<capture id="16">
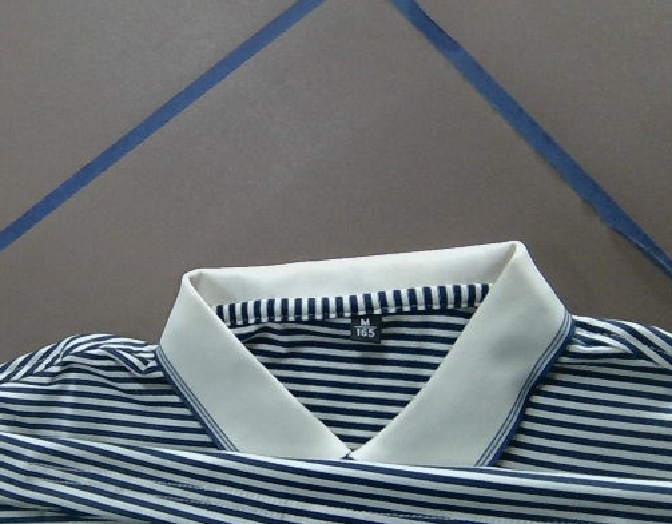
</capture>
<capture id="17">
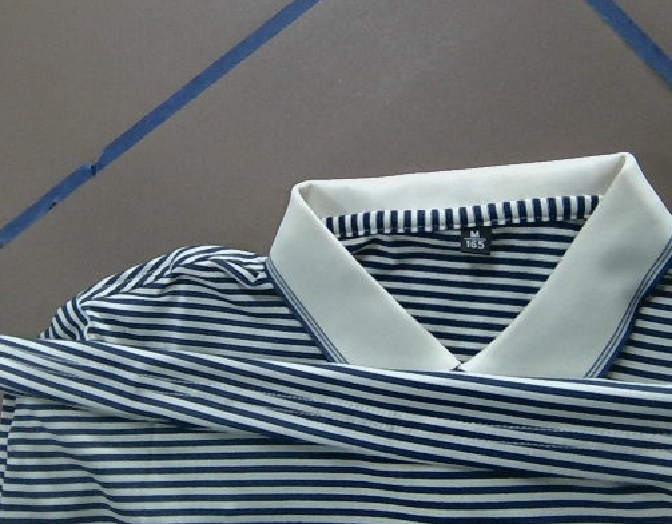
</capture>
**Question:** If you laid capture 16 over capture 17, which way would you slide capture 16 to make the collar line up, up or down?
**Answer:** Up

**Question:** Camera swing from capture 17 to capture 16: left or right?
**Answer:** Right

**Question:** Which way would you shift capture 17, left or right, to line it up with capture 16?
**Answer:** Left

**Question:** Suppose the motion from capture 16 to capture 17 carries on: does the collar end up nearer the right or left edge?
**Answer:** Right

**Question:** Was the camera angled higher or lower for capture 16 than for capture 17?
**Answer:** Higher

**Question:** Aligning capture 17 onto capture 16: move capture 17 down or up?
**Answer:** Down

